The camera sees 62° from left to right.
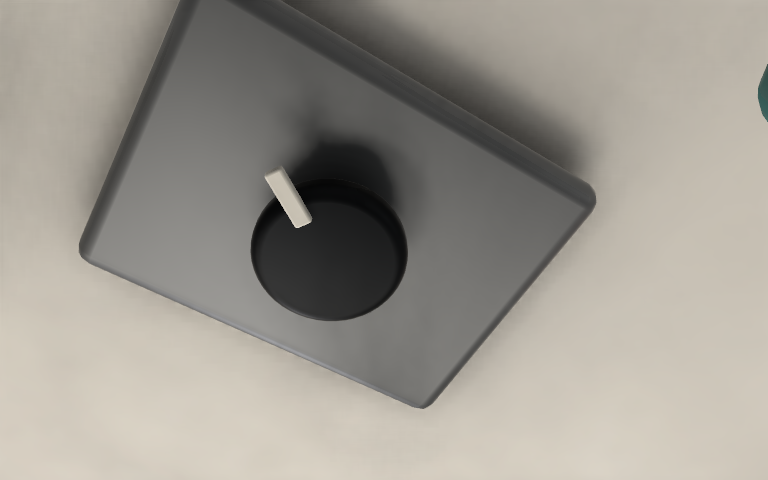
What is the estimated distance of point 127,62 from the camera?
184 mm

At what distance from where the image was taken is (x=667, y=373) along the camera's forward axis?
0.242m

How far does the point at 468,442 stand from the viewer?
0.259 meters

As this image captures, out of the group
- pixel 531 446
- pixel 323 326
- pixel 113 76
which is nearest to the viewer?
pixel 113 76

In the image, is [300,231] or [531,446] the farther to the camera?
[531,446]

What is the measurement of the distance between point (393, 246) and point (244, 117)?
0.053 meters

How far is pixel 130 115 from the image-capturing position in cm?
19.2

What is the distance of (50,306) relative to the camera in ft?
0.739

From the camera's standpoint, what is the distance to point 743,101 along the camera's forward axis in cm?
19.1

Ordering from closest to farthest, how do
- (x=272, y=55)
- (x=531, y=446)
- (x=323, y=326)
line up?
(x=272, y=55)
(x=323, y=326)
(x=531, y=446)

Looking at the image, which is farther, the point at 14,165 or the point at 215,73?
the point at 14,165

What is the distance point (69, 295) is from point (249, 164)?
92 mm

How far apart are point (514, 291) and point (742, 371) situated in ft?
0.352

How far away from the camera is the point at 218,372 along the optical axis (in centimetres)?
24.0

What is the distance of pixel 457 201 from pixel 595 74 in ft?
0.179

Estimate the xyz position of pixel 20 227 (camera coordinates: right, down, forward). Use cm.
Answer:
(-11.9, -0.4, 21.0)

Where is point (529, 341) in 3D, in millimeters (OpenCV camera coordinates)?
(53, 37, 234)

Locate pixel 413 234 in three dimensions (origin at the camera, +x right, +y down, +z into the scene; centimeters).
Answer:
(0.9, -0.2, 19.2)

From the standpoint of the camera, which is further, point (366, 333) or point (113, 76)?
point (366, 333)

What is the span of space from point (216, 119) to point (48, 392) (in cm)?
14.1

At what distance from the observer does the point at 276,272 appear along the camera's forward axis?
17.8 centimetres

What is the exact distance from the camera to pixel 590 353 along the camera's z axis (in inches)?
9.34

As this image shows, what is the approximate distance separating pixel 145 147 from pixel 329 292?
0.065 m
